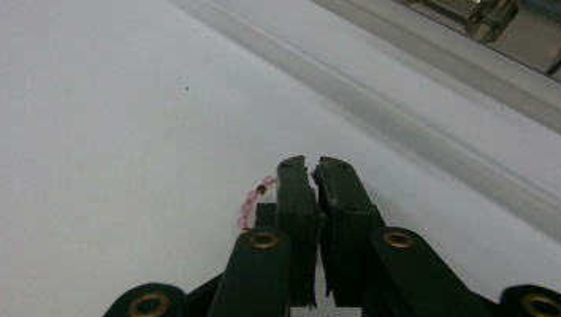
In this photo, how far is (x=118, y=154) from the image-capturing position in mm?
135

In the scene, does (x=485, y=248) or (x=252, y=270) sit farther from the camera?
(x=485, y=248)

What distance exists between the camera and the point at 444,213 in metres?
0.120

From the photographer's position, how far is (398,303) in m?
0.056

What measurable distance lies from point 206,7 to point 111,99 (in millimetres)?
62

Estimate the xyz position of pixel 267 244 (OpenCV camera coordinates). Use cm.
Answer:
(-0.3, 1.7, 6.8)

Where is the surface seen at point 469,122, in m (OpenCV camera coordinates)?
(0.074, -0.014, 0.133)

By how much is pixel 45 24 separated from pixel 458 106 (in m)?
0.190

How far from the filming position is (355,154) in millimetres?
130

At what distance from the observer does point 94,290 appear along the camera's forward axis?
0.374ft

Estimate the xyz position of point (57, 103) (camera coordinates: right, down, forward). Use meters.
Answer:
(-0.094, -0.023, 0.146)

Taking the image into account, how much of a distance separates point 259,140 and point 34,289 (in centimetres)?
9.3

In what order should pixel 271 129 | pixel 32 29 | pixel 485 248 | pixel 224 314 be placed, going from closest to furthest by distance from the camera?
pixel 224 314 → pixel 485 248 → pixel 271 129 → pixel 32 29

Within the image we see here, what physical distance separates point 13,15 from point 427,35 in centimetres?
19.6

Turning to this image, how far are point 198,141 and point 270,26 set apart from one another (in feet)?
0.212

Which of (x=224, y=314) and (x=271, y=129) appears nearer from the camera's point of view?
(x=224, y=314)

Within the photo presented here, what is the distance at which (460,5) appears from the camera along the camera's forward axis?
96 mm

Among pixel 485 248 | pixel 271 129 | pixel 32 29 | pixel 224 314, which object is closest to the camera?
pixel 224 314

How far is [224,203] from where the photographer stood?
0.408 feet

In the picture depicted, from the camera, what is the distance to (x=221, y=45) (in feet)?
0.507

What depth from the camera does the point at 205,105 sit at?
0.142 metres

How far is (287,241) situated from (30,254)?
0.105 m

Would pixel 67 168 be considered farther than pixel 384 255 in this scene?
Yes
